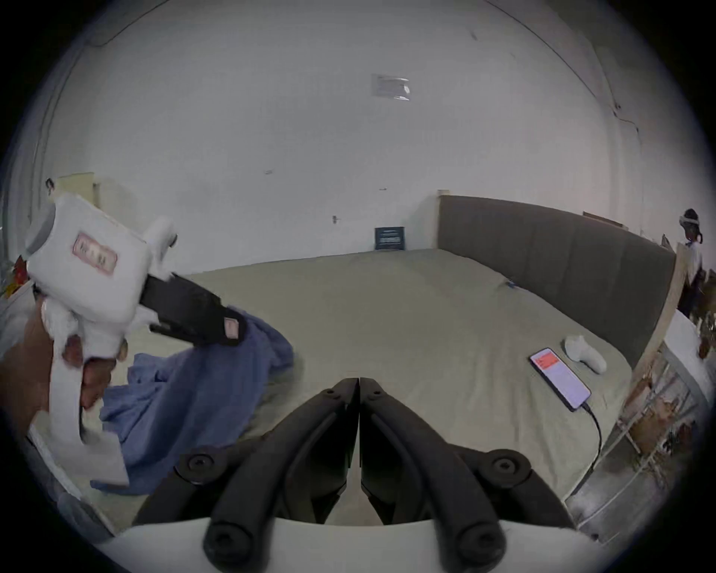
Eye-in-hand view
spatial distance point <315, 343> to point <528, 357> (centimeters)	46.2
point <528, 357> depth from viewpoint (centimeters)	33.8
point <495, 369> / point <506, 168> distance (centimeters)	154.4
